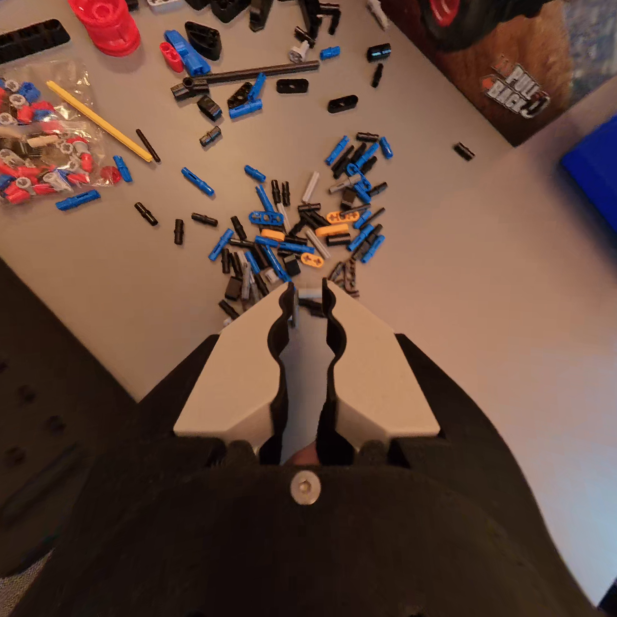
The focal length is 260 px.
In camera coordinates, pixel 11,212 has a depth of 16 centimeters.
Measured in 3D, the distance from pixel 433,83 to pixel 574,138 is 13 centimeters.
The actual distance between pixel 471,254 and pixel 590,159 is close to 10 centimeters.
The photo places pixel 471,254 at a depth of 20 centimeters.
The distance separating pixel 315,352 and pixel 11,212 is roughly 21 centimeters.
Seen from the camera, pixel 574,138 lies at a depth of 22 centimeters.
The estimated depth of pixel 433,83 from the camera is 20 centimeters.
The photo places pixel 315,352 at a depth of 18 centimeters.
